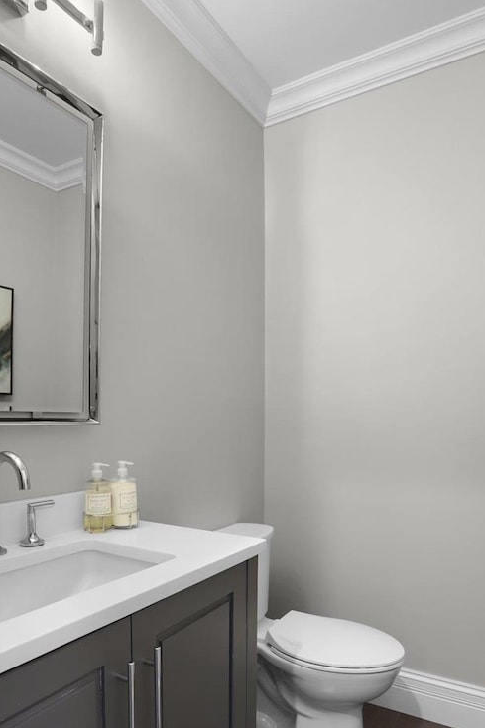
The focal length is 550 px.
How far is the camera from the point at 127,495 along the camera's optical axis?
148 cm

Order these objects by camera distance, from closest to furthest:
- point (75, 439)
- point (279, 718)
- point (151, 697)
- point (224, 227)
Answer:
point (151, 697)
point (75, 439)
point (279, 718)
point (224, 227)

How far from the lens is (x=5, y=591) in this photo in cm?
114

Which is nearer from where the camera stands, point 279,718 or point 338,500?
point 279,718

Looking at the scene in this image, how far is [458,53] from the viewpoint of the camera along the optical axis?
2.17 meters

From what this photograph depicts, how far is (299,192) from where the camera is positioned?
2507mm

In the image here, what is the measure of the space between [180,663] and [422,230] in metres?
1.81

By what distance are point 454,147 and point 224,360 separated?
1208 mm

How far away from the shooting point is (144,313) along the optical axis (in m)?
1.80

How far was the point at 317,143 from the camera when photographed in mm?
2477

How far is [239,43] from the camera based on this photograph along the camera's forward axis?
7.36 ft

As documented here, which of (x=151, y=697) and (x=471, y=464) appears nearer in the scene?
(x=151, y=697)

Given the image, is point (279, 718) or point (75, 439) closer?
point (75, 439)

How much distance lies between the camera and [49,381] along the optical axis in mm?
1427

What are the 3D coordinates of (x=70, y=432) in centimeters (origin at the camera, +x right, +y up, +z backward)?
(-48, -19, -151)

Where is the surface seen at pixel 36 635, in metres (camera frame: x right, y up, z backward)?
(-0.30, -0.39, -0.76)

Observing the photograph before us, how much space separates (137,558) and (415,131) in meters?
1.95

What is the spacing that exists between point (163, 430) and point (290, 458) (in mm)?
784

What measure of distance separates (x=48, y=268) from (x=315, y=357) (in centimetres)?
129

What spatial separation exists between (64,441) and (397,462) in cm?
133

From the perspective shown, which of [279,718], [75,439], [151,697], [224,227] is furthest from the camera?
[224,227]

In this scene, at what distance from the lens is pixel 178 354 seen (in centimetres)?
194

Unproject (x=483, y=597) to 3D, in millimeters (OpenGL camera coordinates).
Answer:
(892, -866, -1987)
